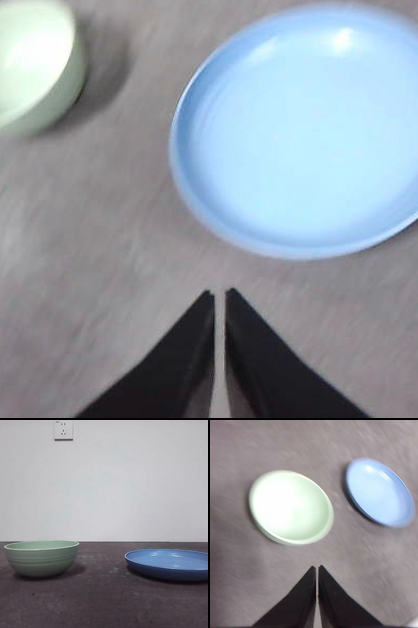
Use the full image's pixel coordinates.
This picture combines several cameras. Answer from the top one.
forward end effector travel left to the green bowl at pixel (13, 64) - 392 millimetres
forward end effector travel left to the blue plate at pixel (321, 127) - 239 millimetres
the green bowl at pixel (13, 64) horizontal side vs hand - left
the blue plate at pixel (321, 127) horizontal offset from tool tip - right by 75 millimetres
